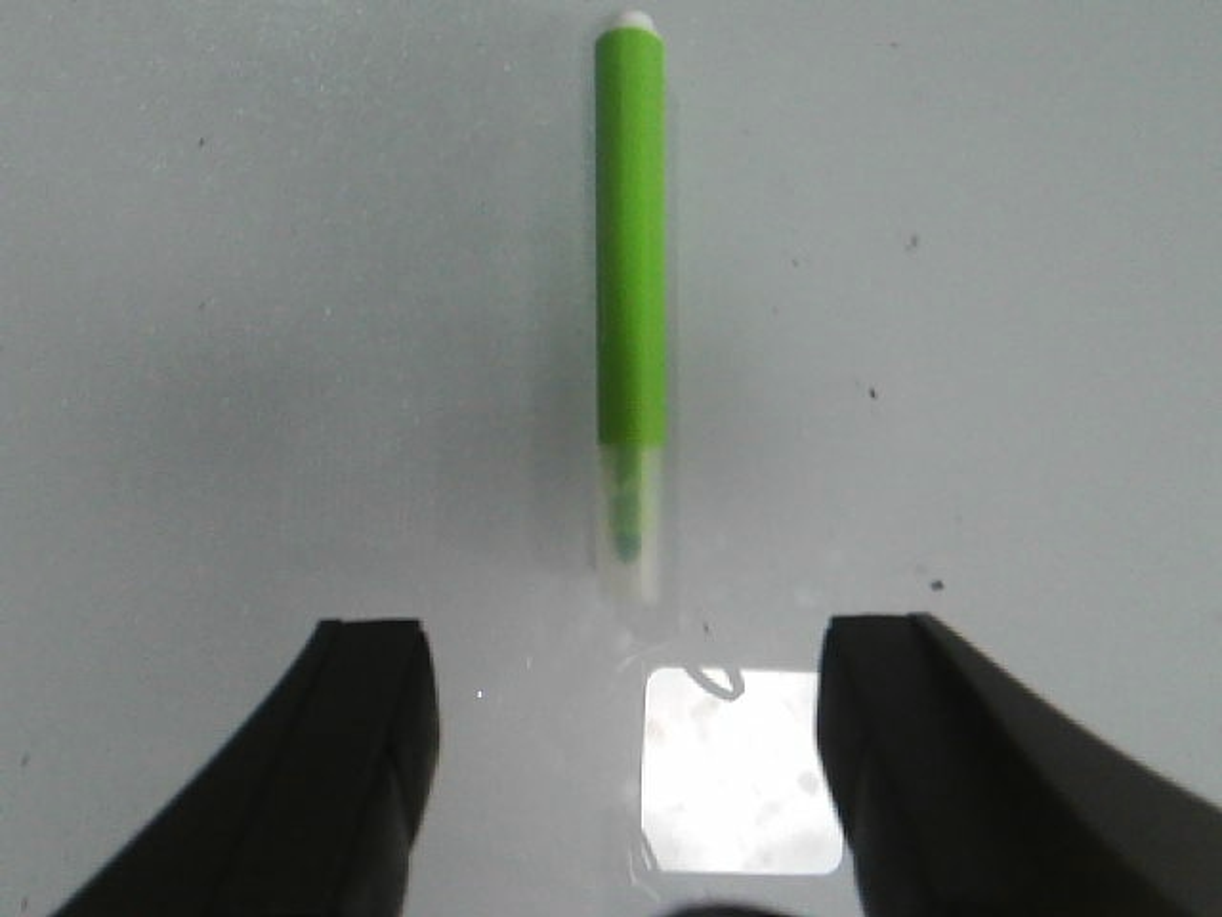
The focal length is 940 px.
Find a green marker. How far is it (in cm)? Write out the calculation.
Pixel: (631, 58)
Endpoints: (599, 307), (666, 307)
Apparent span = 666 - 599 = 67 px
True span: about 1.6 cm
Depth = focal length * true span / apparent span = 940 * 1.6 / 67 = 22.4 cm
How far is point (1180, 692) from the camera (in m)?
0.23
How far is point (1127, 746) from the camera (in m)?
0.23
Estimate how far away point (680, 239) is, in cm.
23.2
